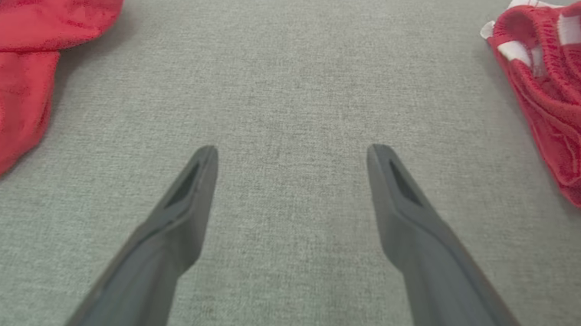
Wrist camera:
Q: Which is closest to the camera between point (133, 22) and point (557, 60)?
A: Point (557, 60)
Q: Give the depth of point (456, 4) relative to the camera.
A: 0.317 meters
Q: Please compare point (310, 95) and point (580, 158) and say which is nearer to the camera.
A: Point (580, 158)
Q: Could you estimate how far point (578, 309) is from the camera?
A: 0.157 meters
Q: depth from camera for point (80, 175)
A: 0.196 meters
